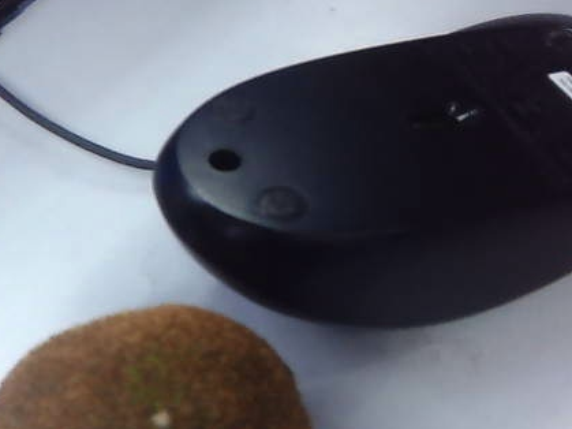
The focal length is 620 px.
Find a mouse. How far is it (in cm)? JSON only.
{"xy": [415, 182], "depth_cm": 10.9}
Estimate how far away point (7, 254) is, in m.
0.169
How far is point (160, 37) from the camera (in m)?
0.196
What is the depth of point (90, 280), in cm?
16.0
